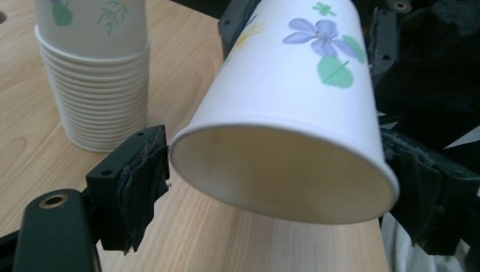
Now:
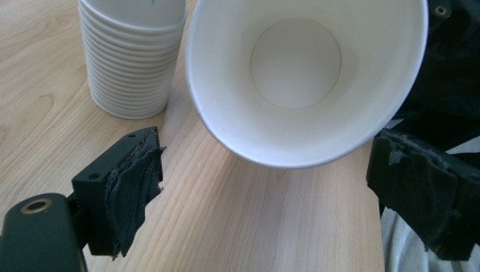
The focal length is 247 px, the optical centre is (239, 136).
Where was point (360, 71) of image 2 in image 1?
moved
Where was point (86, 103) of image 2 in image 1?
[61, 142]
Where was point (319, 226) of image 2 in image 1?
[315, 240]
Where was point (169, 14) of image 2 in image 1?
[130, 43]
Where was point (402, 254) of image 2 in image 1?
[408, 260]
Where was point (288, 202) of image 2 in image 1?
[279, 219]
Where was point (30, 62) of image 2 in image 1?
[1, 108]
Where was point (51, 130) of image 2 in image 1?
[23, 173]
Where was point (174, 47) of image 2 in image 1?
[142, 75]
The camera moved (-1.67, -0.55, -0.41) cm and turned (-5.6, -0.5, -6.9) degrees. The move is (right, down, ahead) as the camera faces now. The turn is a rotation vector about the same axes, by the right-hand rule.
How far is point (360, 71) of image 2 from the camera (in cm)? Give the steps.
Same point in image 1: it moved, so can't triangulate
Estimated depth ≈ 10.8 cm
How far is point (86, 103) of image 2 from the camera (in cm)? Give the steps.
Same point in image 1: (61, 142)
Lens distortion: small
Corrected for the turn = (61, 142) rotated by (5.6, 0.5, 6.9) degrees = (65, 97)
Disparity in x = 65 - 86 = -21 px
Pixels from centre = 65 - 239 = -174 px
Depth = (focal length · move right - pixels from centre · move ahead) / disparity = (247 · (-1.67) - (-174) · (-0.41)) / (-21) = (-412.49 - 71.34) / (-21) = -483.83 / (-21) = 23.0 cm
